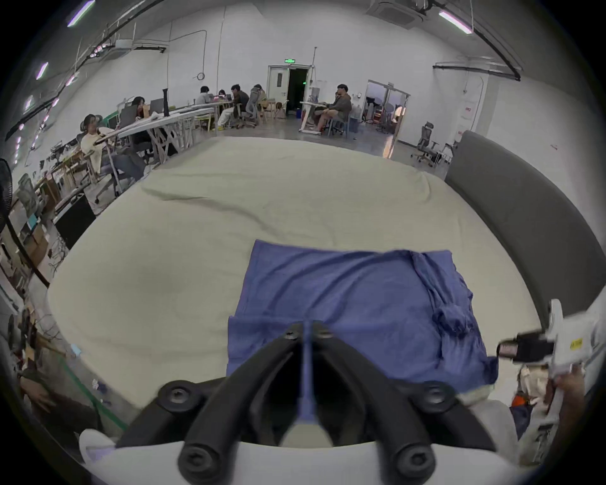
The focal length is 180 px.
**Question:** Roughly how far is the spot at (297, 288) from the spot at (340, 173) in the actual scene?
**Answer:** 63.2 centimetres

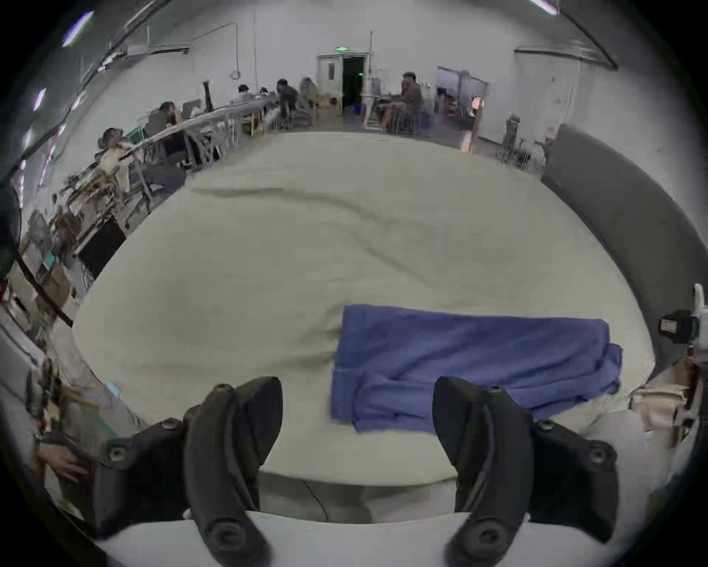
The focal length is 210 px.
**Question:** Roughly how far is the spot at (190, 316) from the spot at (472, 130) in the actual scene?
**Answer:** 842.4 centimetres

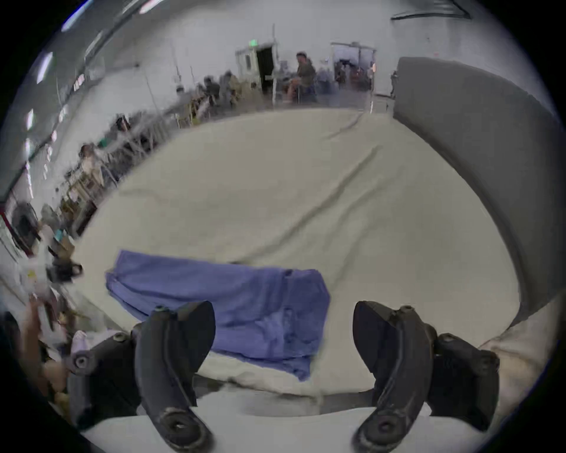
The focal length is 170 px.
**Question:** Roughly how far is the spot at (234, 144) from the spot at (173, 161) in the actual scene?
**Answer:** 36.3 centimetres

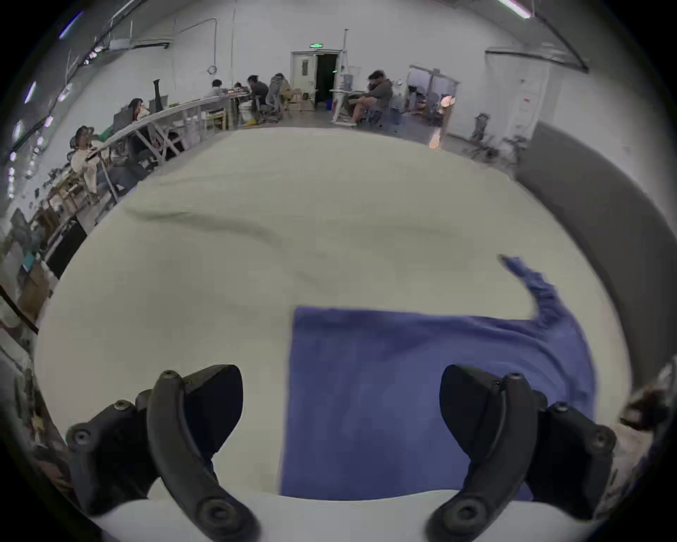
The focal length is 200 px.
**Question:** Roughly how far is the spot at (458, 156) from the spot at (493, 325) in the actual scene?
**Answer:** 111.8 centimetres

